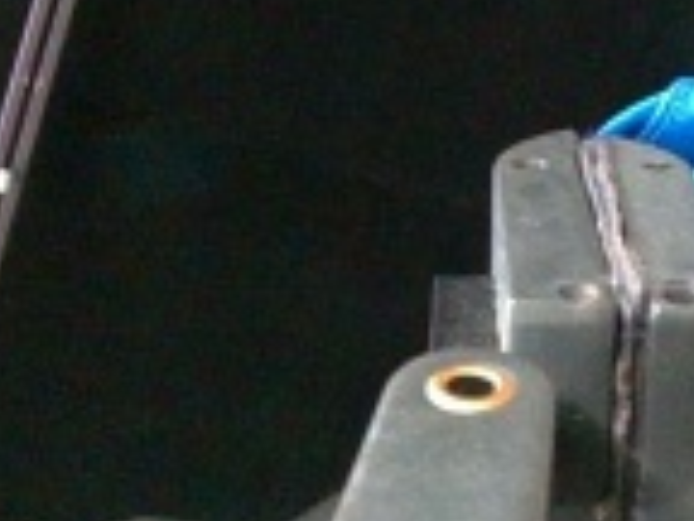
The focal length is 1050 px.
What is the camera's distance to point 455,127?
45.31 inches

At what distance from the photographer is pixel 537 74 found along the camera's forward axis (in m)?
1.146

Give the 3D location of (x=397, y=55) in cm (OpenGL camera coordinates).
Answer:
(5.6, 22.1, -111.3)

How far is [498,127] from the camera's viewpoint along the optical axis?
3.806 feet

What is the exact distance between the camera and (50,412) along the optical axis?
1182 mm

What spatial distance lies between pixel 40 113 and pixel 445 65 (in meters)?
0.414

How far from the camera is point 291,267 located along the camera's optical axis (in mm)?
1174

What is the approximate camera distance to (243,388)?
1.214 meters

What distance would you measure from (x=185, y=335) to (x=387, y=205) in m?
0.260

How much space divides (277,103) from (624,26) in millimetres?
400

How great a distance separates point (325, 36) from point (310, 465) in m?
0.501

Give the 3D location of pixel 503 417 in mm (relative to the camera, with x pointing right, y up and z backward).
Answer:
(11, -10, -71)

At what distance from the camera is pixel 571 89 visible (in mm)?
1159

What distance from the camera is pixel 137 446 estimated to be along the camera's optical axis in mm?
1215

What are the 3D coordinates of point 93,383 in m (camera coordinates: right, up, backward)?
(-0.264, -0.128, -1.180)

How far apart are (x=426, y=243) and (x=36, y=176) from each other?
0.417 m

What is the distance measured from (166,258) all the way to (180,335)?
9.0cm

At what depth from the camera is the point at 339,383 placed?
4.044ft
